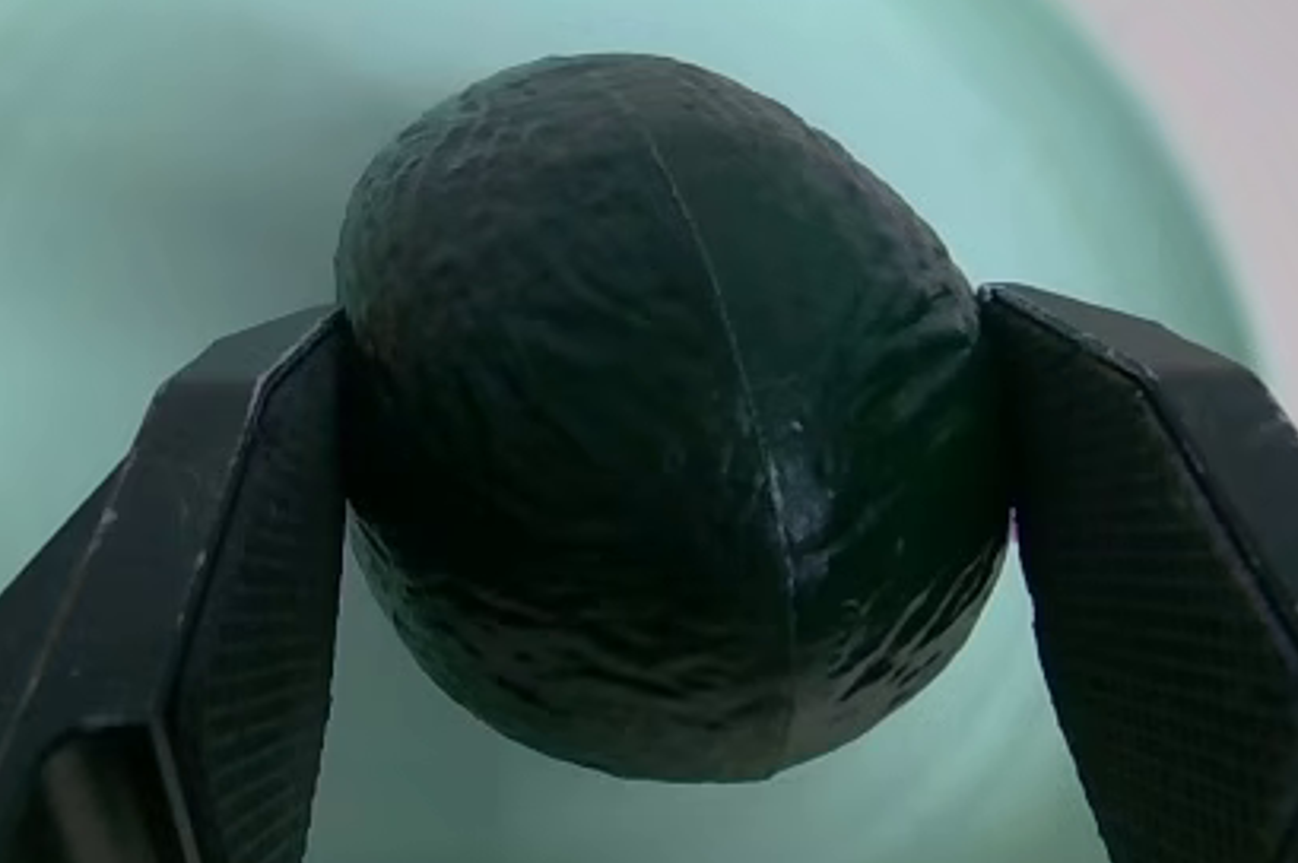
What width must the gripper clear to close on the dark green avocado, in m? Reply in plain English.
Probably around 0.046 m.
camera to the dark green avocado distance pls
Measure in m. Reply in plain English.
0.077 m or so.
